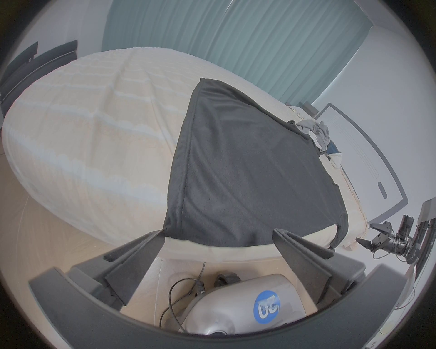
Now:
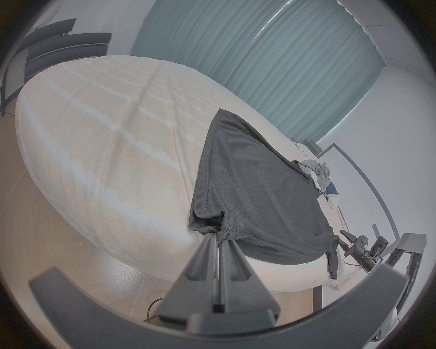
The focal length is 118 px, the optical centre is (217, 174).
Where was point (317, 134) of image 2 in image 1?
[311, 95]
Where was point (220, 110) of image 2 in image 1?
[201, 79]
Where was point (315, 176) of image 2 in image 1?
[314, 135]
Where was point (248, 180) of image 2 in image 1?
[240, 139]
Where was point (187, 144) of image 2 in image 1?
[168, 114]
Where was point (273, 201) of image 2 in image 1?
[271, 159]
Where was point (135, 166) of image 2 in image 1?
[116, 142]
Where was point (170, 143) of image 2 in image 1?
[150, 115]
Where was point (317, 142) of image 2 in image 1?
[312, 104]
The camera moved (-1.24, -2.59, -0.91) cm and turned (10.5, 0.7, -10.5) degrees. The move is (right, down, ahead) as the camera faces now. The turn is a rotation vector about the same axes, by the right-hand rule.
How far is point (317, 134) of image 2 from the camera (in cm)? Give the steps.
In image 1: (311, 95)
Lens distortion: too large to triangulate
Depth by eye ~ 148.0 cm
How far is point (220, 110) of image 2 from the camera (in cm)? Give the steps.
In image 1: (201, 79)
Lens distortion: too large to triangulate
Depth by eye ~ 34.1 cm
